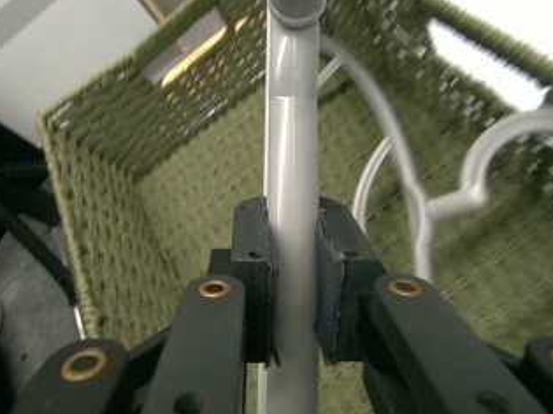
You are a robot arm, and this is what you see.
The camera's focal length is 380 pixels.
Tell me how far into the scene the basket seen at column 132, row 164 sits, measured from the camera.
371 mm.

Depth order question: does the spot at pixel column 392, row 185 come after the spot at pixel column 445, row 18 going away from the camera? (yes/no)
Yes.

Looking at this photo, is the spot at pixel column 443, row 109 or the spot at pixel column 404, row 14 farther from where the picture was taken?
The spot at pixel column 443, row 109.

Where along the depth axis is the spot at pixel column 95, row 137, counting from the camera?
333 mm.

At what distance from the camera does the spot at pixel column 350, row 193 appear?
299 mm.

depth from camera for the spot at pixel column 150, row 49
301 mm.

